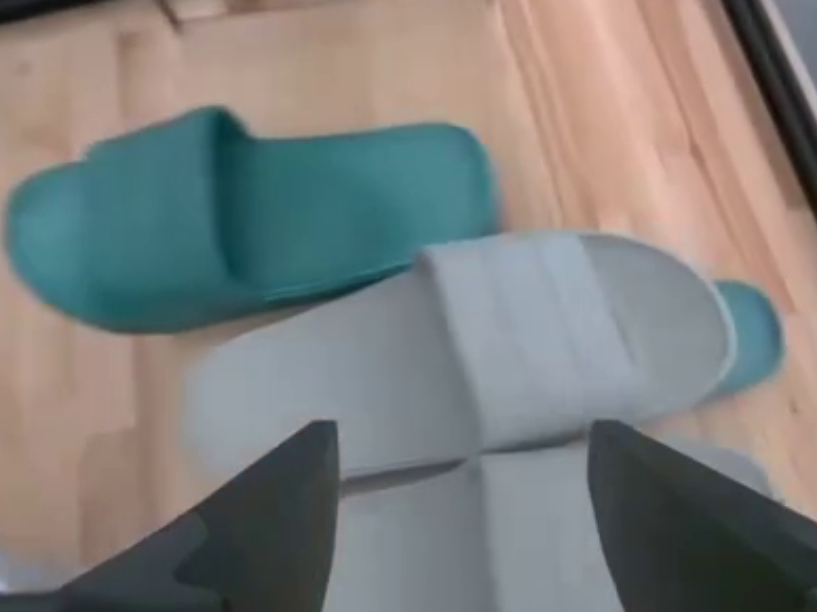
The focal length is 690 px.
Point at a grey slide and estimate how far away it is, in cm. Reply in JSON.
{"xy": [543, 332], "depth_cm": 29.1}
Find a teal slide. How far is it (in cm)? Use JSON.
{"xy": [210, 224], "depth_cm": 31.5}
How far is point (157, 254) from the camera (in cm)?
32.3
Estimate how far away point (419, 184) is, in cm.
35.2
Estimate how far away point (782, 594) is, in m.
0.061
